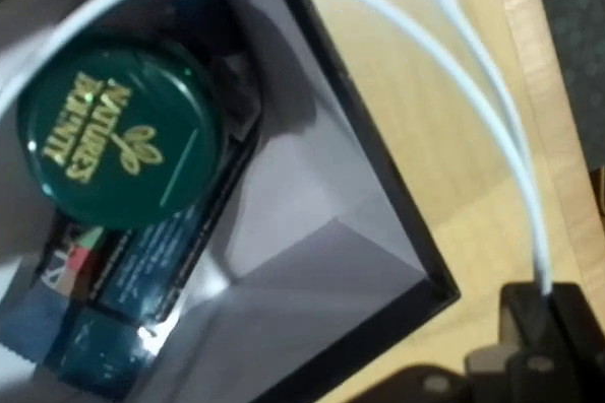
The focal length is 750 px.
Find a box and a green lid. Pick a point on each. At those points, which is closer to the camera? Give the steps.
Box: pixel (319, 280), depth ≈ 25.8 cm
Green lid: pixel (120, 123), depth ≈ 16.0 cm
Depths: 16.0 < 25.8
Answer: green lid
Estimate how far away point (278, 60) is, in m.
0.25
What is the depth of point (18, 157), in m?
0.25
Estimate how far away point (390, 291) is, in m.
0.23
